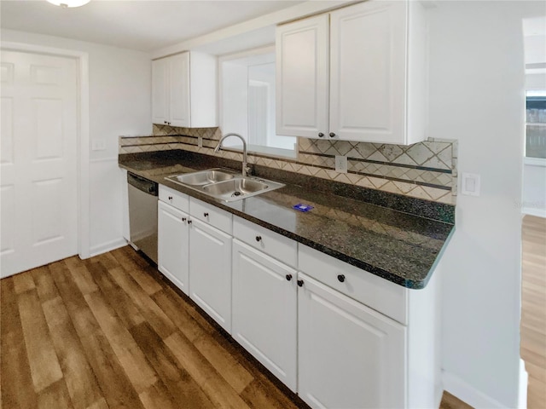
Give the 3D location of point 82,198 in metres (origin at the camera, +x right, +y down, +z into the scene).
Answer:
(-1.93, -0.06, 3.20)

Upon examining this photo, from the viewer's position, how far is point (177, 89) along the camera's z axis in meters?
3.11

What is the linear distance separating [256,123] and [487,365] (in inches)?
110

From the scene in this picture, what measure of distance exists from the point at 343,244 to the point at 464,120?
885 millimetres

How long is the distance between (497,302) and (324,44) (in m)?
1.59

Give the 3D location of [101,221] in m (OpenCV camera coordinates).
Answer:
(-1.83, 0.18, 3.39)

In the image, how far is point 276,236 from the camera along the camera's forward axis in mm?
1591

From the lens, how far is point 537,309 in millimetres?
2293

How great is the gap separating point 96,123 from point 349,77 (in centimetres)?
267

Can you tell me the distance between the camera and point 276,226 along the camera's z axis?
156 cm

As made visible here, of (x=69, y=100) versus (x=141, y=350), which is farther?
(x=69, y=100)

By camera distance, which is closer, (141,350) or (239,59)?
(141,350)

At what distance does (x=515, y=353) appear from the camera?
1.52 metres

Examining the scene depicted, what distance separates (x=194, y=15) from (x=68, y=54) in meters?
1.55

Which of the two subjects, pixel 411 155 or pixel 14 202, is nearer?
pixel 411 155

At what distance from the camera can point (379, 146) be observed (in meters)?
1.88

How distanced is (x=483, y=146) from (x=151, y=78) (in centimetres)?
330

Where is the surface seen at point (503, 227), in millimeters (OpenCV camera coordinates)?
(1093, 111, 1500)

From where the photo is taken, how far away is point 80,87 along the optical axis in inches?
121

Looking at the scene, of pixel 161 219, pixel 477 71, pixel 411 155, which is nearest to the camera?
pixel 477 71

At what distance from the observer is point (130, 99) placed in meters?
3.41

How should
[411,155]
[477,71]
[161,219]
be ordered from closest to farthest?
[477,71], [411,155], [161,219]

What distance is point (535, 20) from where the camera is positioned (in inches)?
53.1
